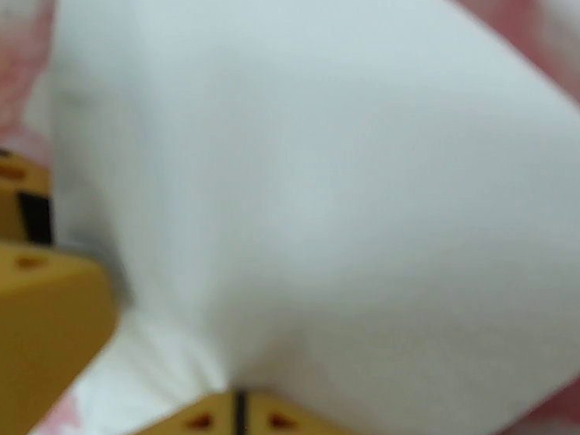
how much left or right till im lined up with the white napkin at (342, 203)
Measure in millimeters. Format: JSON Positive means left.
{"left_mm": -10}

